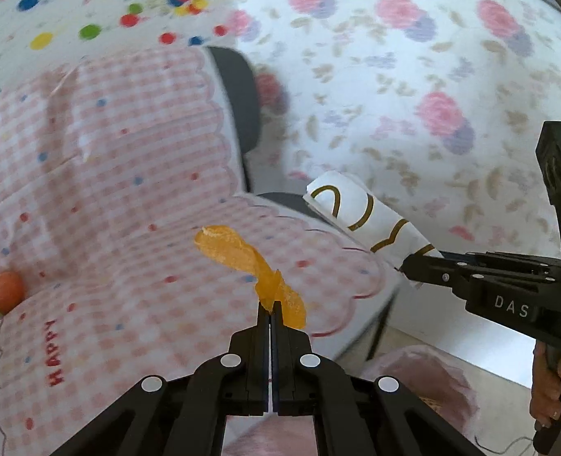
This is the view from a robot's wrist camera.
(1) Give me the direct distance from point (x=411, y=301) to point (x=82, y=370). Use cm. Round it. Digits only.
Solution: 80
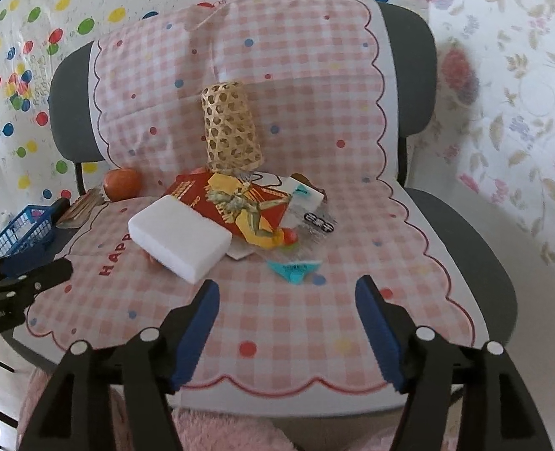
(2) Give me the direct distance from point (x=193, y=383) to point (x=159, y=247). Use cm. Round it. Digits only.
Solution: 14
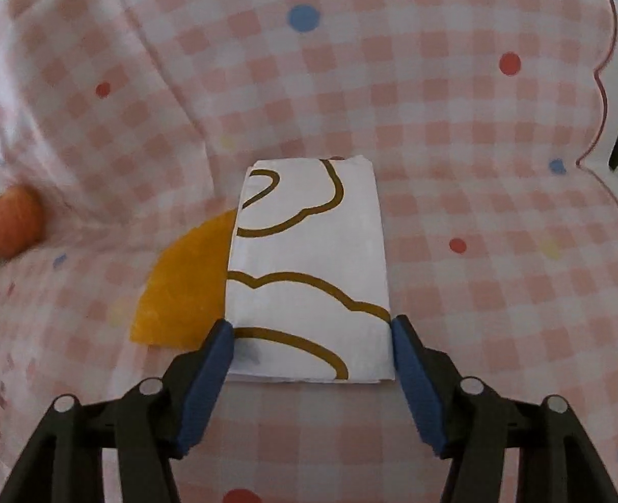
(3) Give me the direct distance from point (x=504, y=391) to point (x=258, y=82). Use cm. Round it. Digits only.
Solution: 19
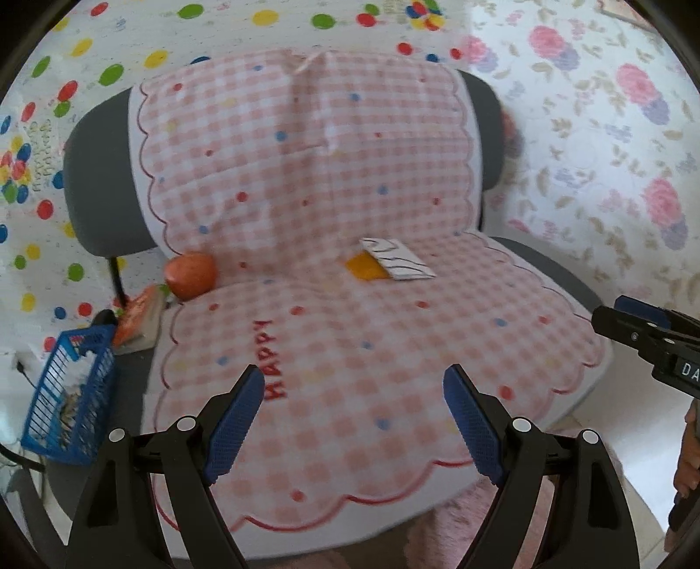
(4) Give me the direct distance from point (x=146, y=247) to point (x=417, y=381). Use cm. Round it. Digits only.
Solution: 42
